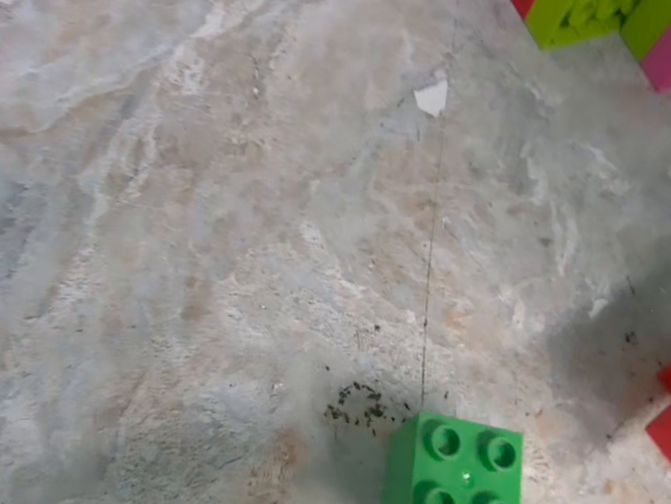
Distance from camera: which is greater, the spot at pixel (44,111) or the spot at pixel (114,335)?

the spot at pixel (44,111)

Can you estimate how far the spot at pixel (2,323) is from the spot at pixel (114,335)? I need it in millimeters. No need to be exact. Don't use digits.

thirty-eight millimetres

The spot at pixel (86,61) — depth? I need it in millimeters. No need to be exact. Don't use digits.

two hundred thirty-five millimetres

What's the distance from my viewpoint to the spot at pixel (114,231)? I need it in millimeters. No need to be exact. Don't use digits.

two hundred two millimetres

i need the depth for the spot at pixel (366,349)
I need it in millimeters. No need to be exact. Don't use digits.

one hundred ninety-three millimetres

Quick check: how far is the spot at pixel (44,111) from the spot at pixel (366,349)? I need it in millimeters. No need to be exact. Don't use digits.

one hundred fifty-nine millimetres

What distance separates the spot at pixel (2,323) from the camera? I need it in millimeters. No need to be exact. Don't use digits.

one hundred eighty-two millimetres

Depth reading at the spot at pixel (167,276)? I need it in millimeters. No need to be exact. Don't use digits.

one hundred ninety-six millimetres

